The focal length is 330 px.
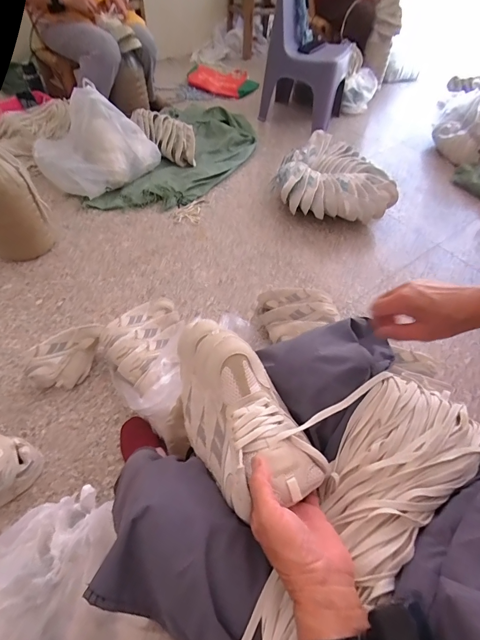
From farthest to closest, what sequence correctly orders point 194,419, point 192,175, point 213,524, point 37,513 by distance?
point 192,175, point 37,513, point 194,419, point 213,524

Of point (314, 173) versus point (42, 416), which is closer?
point (42, 416)

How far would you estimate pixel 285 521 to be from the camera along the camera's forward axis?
286 mm

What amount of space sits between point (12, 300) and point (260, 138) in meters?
1.531

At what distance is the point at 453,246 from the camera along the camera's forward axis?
4.159 feet

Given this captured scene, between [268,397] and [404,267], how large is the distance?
1.001 metres

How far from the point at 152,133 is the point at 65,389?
1.262m

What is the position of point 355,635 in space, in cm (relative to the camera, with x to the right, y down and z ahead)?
(8.3, 22.7, 24.0)

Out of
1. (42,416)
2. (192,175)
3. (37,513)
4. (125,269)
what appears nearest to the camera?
(37,513)

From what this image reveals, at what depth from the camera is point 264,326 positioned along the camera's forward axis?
1001mm

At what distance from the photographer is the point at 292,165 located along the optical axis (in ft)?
4.370

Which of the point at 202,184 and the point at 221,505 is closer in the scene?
the point at 221,505

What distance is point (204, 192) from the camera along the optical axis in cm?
143.0

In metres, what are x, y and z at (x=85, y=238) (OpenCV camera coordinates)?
(-0.561, -0.296, 1.206)

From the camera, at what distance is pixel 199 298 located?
1.082 m

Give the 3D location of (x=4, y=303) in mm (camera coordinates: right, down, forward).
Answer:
(-731, -52, 1037)

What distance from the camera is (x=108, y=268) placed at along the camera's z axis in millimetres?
1158

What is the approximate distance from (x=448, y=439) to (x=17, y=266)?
1.244 m

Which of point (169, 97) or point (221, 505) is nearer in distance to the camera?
point (221, 505)

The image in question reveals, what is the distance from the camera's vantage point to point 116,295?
1.074 m

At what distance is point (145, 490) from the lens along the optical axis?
351 mm

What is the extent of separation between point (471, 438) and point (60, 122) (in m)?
1.872

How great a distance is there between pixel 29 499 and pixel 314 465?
684mm
